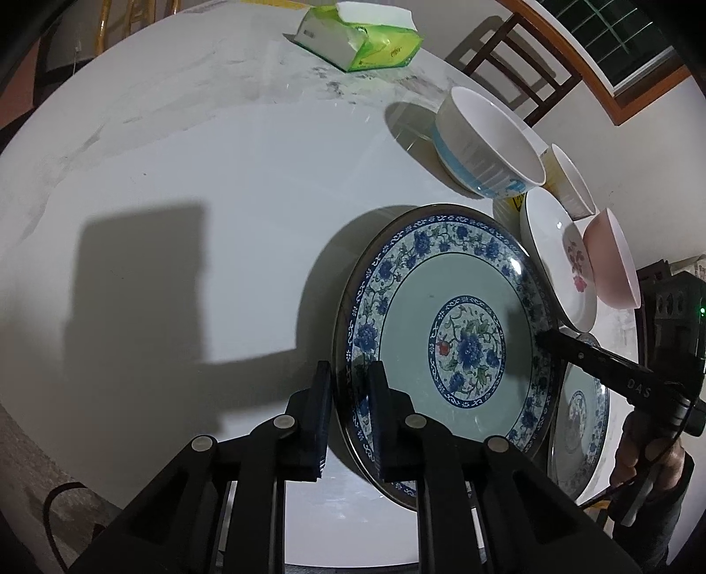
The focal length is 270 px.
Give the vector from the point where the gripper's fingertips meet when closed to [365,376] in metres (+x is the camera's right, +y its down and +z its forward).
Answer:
(0.007, 0.003, 0.000)

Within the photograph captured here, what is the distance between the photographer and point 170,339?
110 millimetres

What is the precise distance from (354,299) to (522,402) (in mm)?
165

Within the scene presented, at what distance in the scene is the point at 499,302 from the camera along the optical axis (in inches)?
7.19

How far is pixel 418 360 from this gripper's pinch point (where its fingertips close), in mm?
44

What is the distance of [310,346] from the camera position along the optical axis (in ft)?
0.44

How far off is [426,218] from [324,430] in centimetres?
13.8

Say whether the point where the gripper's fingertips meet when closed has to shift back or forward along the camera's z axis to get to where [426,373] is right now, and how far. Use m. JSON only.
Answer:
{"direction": "forward", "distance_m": 0.020}

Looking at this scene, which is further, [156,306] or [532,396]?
[532,396]

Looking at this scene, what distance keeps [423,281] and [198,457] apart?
145 mm

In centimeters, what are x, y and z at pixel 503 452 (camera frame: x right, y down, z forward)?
(4.6, 4.7, 6.4)

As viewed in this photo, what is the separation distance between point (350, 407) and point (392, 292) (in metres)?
0.07

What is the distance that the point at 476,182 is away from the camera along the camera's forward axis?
186 mm

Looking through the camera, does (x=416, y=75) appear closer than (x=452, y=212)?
No

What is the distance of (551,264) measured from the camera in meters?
0.25

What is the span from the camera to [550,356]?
184mm

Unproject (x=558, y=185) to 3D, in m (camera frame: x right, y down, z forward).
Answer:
(0.258, -0.143, 0.242)

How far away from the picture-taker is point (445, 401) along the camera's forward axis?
15.1cm

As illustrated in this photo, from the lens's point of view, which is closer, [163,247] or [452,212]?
[163,247]

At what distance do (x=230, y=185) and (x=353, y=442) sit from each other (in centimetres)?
15.7

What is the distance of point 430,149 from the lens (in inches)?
8.62

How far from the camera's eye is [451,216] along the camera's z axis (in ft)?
0.56

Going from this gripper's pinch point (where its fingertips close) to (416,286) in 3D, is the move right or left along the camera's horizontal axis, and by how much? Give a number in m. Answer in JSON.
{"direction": "right", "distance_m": 0.039}

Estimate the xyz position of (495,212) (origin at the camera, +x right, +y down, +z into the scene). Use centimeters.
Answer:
(14.1, -8.6, 22.9)

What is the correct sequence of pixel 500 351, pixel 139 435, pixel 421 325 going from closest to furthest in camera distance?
pixel 139 435, pixel 421 325, pixel 500 351

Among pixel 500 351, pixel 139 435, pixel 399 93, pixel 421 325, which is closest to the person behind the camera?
pixel 139 435

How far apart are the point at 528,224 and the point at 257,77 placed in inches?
10.94
